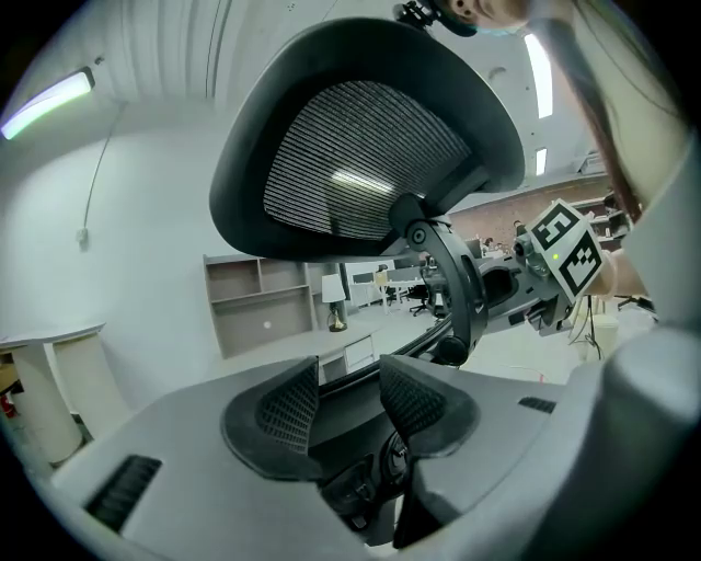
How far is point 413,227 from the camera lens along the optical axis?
17.5cm

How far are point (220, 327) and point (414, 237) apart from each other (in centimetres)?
113.6

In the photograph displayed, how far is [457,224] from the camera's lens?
181.59 inches

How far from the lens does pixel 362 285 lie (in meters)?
4.679

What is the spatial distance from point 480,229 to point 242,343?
587.3 cm

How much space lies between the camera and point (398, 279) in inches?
132.45

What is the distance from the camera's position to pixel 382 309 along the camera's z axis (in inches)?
163.81

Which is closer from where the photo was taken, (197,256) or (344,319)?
(197,256)

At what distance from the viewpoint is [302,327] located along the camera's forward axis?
1156 millimetres

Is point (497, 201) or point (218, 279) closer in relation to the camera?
point (218, 279)

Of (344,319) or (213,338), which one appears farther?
(344,319)

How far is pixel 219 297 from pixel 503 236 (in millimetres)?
5928

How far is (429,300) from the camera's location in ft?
7.182

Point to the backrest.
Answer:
(367, 144)

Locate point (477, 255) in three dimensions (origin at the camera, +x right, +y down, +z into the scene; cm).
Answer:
(183.9, -33.9, 207.0)

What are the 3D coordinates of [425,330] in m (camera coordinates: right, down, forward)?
(1.188, 0.823, 2.453)

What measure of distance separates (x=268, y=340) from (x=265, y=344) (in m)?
0.053

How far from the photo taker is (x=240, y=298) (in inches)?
36.03
